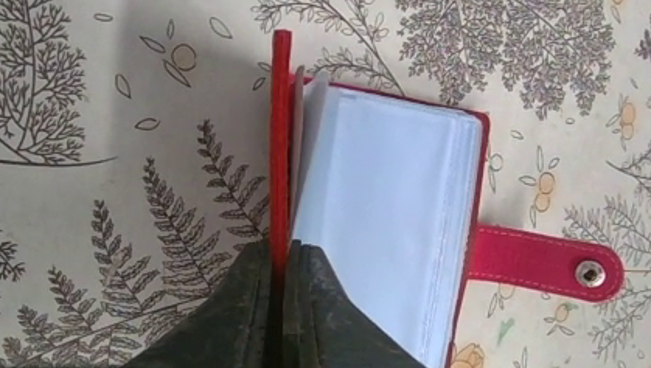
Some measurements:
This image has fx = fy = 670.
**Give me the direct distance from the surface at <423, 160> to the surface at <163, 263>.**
3.3 inches.

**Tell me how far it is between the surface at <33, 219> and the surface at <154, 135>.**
1.5 inches.

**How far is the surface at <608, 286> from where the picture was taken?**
9.5 inches.

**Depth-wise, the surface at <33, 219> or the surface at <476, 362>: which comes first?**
The surface at <33, 219>.

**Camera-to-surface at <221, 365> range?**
3.1 inches.

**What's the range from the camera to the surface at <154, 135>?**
7.2 inches.

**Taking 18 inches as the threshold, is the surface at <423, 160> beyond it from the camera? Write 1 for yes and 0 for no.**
0

